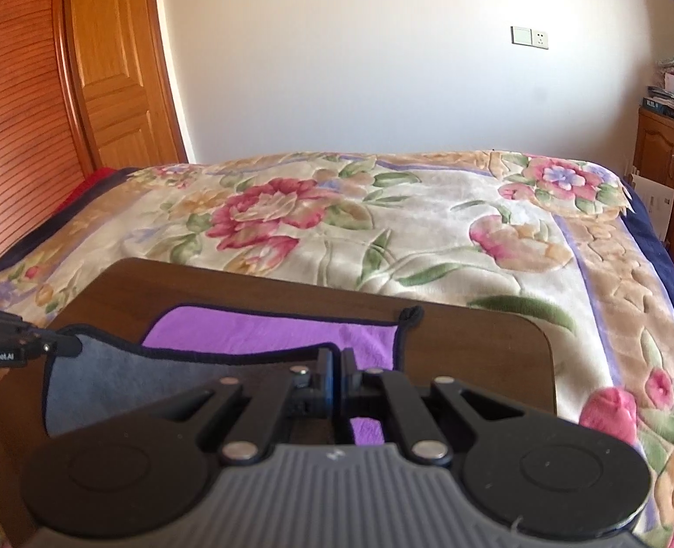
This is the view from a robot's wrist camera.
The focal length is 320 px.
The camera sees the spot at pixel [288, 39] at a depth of 1.226 m.
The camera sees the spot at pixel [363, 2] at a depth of 1.029 m.
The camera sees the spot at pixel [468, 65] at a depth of 1.061 m.
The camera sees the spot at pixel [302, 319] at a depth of 0.320 m.
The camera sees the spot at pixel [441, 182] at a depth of 0.590 m.
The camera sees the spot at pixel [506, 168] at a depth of 0.601 m.
